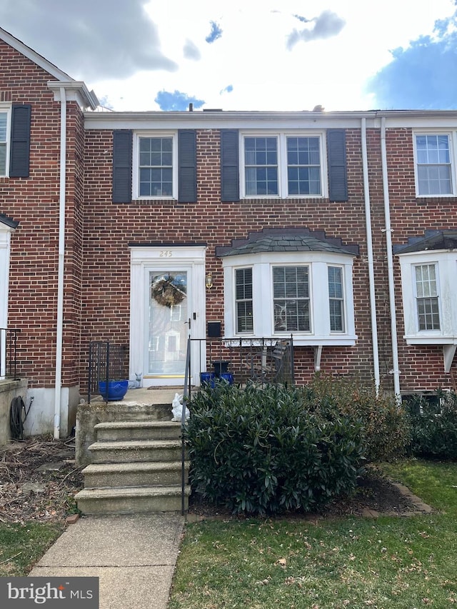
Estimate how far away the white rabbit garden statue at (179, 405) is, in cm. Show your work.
Edges: (177, 393), (179, 422)
Physical span ≈ 38.6 cm
Span in pixels = √((179 − 177)² + (422 − 393)²) = 29 px
Focal length ≈ 420 px
Depth = focal length × physical span ÷ span in pixels = 420 × 38.6 ÷ 29 = 559.0 cm
